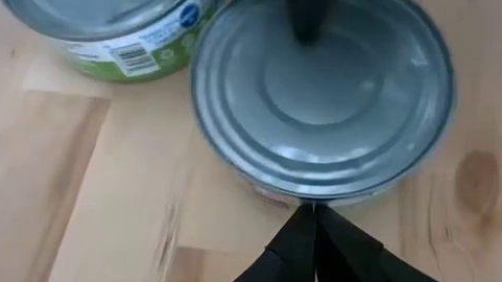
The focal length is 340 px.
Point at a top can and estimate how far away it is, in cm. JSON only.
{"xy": [76, 5], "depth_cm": 12.5}
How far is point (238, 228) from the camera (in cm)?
12.7
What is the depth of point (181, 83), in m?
0.148
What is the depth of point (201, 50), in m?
0.115
